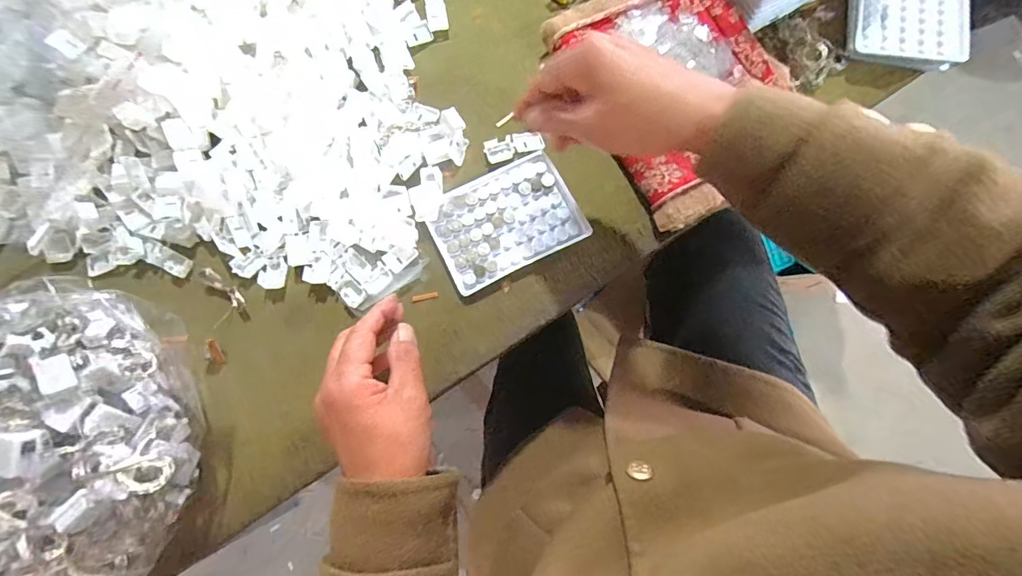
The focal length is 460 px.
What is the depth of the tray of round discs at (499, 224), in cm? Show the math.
Endpoints: (440, 255), (569, 190)
True size ~ 13.0 cm
Size in pixels = sqrt((569 - 440)**2 + (255 - 190)**2) = 144 px
Distance from the camera = focal length * true size / size in pixels = 460 * 13.0 / 144 = 41.5 cm
